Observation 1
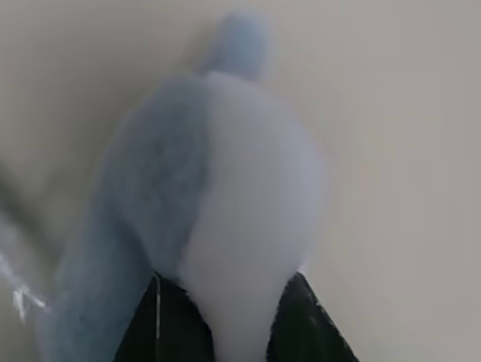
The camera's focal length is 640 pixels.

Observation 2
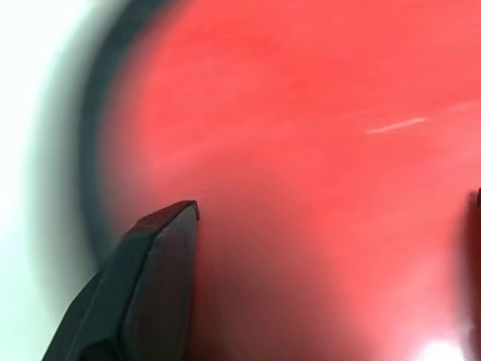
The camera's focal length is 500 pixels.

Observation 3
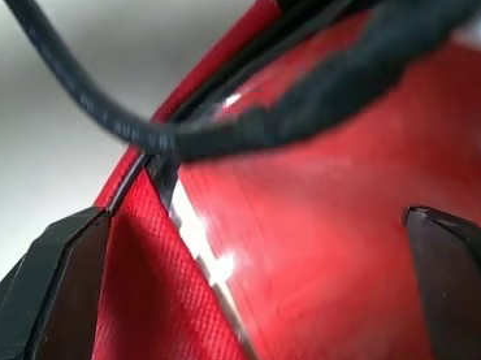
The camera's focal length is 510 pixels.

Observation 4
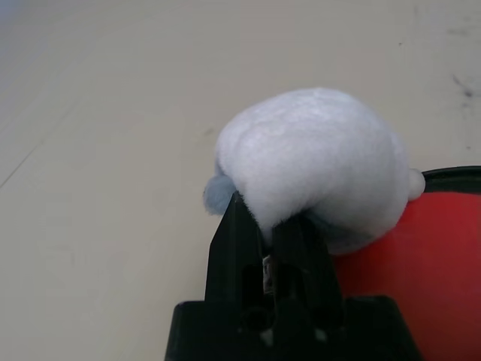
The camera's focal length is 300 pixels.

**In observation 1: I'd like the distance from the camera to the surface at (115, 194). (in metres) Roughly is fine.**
0.12m

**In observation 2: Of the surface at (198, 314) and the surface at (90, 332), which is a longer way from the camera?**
The surface at (198, 314)

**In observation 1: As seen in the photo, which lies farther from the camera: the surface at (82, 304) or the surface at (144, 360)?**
The surface at (82, 304)

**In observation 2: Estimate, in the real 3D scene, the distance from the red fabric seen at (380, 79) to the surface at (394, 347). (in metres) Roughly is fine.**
0.07m

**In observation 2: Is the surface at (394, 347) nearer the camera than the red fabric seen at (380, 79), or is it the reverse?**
The surface at (394, 347)

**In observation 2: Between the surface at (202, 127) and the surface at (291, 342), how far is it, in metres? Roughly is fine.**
0.06m

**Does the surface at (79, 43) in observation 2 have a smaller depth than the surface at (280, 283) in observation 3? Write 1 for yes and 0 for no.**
0

